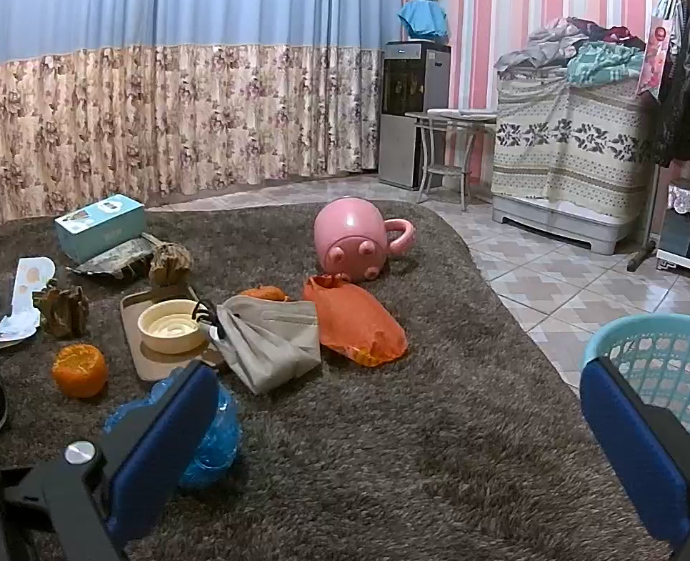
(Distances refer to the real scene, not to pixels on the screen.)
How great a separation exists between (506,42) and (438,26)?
512mm

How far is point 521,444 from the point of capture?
0.238m

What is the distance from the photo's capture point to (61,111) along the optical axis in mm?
1904

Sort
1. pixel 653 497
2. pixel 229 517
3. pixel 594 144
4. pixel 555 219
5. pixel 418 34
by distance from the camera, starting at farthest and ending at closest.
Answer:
1. pixel 418 34
2. pixel 555 219
3. pixel 594 144
4. pixel 229 517
5. pixel 653 497

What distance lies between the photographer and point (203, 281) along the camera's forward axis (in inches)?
17.75

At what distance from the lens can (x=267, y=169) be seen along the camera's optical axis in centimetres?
286.6

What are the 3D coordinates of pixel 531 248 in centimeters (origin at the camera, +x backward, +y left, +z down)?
(-192.7, -86.6, -14.0)

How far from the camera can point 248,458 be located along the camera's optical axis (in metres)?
0.241

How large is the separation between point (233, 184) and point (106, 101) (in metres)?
1.016

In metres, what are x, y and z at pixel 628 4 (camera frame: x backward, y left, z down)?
(-1.657, -1.504, -1.466)

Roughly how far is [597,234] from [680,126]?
0.676 meters

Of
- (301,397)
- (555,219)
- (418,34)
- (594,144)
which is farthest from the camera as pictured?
(418,34)

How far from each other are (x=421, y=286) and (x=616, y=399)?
345mm

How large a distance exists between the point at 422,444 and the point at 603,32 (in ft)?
7.671

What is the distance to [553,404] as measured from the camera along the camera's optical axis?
268 mm

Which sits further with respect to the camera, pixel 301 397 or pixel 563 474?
pixel 301 397

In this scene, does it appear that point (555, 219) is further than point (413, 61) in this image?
No

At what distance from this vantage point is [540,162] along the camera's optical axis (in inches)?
76.69

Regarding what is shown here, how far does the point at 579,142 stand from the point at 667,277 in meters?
0.759

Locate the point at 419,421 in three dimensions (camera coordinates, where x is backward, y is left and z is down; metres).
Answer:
(-0.266, -0.045, 0.090)

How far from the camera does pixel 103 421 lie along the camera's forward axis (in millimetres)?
257

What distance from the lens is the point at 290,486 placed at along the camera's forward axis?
224 mm

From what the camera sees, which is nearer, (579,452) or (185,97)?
(579,452)
